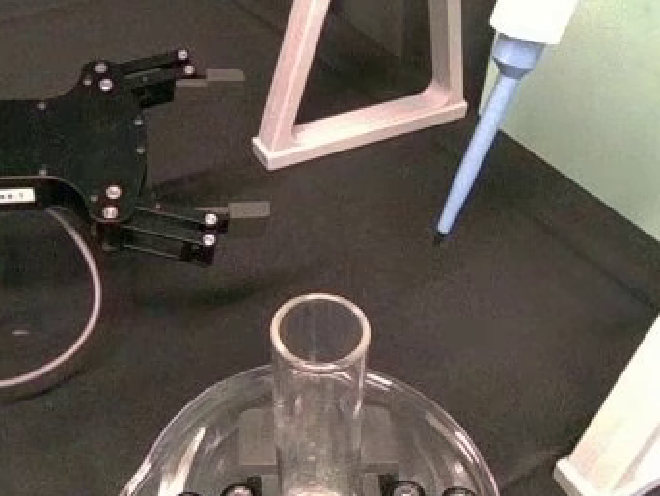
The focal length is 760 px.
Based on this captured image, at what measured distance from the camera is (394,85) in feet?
1.963

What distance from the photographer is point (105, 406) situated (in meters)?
0.354

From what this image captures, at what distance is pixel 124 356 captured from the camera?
1.234 feet

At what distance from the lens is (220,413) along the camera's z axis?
21.5 cm

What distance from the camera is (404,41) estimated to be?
86.8cm

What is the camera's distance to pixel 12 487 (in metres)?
0.319

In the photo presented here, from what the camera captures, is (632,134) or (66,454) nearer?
(66,454)

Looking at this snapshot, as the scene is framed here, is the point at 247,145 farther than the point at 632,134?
No

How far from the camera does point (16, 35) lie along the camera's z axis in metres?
0.623

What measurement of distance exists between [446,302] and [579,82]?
0.517 metres

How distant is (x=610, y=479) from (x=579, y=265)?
0.160m

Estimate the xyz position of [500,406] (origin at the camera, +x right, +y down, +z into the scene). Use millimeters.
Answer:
(82, 76, 384)

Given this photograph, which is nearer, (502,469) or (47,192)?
(47,192)

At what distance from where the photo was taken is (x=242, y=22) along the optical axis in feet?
2.172

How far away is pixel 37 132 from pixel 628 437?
27.2 centimetres

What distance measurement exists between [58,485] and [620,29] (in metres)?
0.698

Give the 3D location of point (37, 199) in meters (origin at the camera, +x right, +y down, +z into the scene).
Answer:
(-0.125, -0.020, 0.313)
